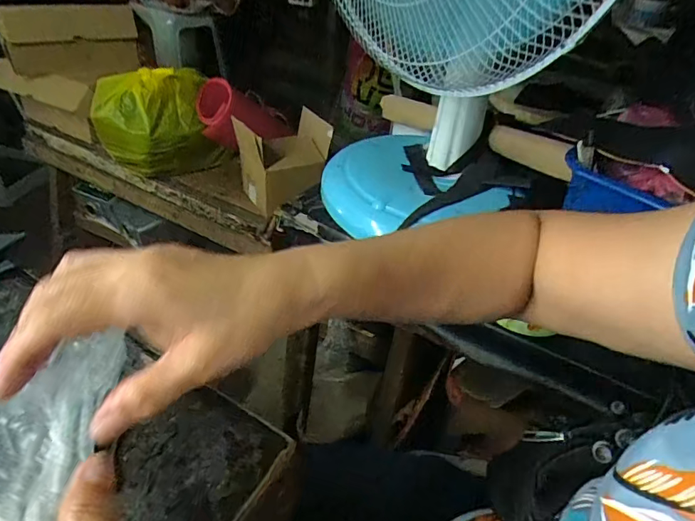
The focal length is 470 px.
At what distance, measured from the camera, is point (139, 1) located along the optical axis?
1.93 metres

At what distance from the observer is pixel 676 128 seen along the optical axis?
0.51 meters

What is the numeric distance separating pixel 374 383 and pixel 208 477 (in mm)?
885

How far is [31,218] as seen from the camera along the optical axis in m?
1.96

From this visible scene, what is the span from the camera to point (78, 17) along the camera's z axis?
3.513ft

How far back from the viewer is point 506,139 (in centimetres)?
65.2

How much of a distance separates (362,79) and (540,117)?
988 millimetres

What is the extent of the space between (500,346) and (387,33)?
0.36 m

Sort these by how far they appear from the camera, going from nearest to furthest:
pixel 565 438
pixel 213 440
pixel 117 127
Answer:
pixel 213 440, pixel 565 438, pixel 117 127

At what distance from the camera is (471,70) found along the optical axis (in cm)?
43.7

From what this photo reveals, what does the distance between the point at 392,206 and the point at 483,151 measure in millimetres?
190

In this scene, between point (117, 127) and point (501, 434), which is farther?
point (117, 127)

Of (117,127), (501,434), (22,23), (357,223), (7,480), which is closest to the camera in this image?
(7,480)

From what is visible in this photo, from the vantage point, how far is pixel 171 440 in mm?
284

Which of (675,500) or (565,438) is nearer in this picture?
(675,500)

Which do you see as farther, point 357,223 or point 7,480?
point 357,223

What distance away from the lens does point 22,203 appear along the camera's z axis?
1.89 m

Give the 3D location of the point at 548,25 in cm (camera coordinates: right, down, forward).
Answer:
(16.3, -19.0, 37.8)

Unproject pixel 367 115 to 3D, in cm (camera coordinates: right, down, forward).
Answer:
(8.3, -61.6, 198.4)

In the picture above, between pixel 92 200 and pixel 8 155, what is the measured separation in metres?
1.12

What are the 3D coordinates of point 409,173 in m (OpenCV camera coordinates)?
(0.086, -0.122, 0.653)

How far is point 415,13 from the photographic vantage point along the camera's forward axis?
1.409 ft

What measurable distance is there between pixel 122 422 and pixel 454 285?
20.7cm
